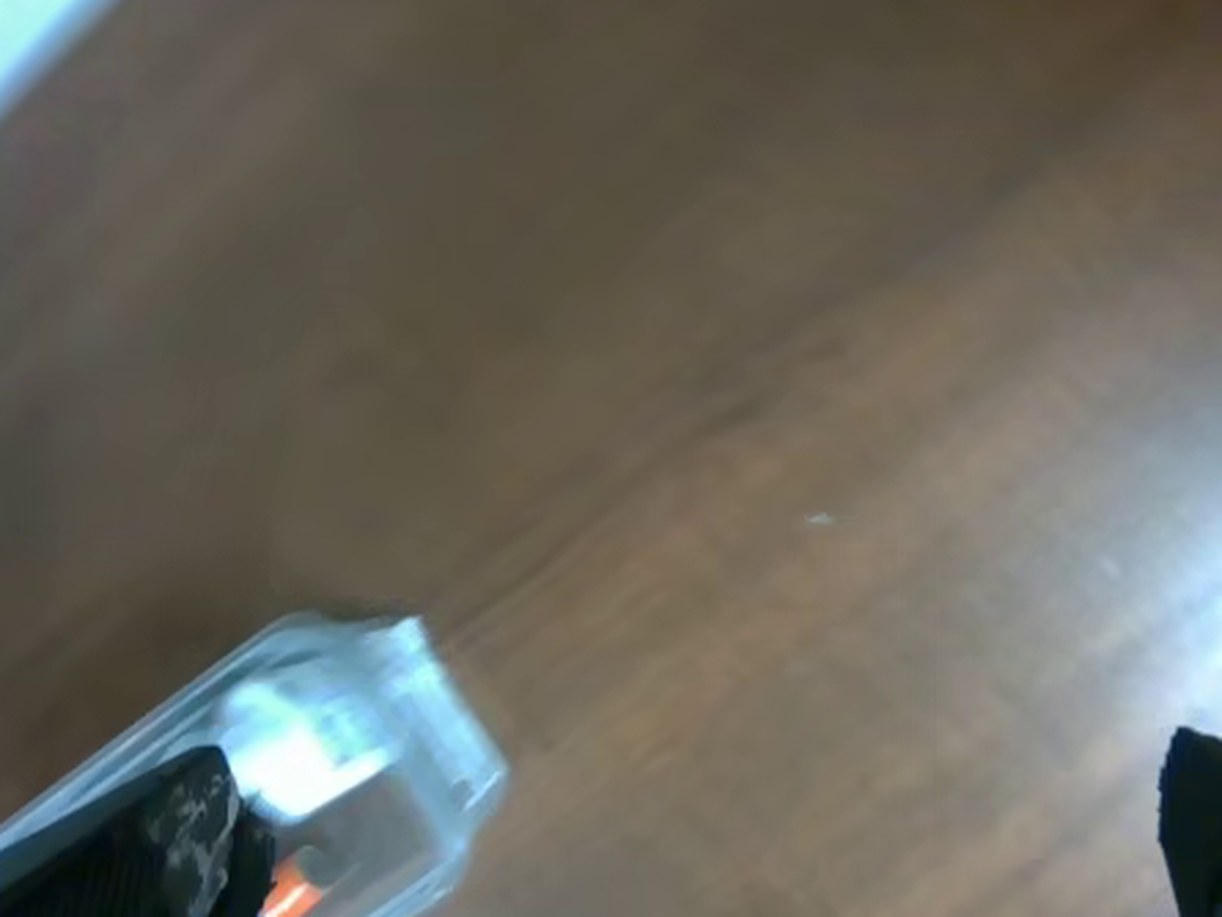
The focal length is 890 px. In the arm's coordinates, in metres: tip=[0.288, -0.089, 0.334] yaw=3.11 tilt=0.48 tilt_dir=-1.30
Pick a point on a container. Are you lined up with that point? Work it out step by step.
Container: pixel (328, 706)
Spot straight below the gripper: (775, 564)
Offset right in the picture: about -0.191 m
Offset up in the picture: about -0.061 m
Picture right, in the arm's axes = (cos(yaw), sin(yaw)) = (cos(3.11), sin(3.11)) = (-1.000, 0.032)
Picture up, in the arm's axes = (-sin(yaw), cos(yaw)) = (-0.032, -1.000)
Move = offset right * picture right + offset up * picture up = -0.191 * (-1.000, 0.032) + (-0.061) * (-0.032, -1.000) = (0.193, 0.055) m
Goal = tip + move = (0.288, -0.089) + (0.193, 0.055) = (0.481, -0.034) m
Distance to move = sqrt(0.193^2 + 0.055^2) = 0.201 m
Lined up (within 0.02 m)? 0.201 >= 0.02, so no
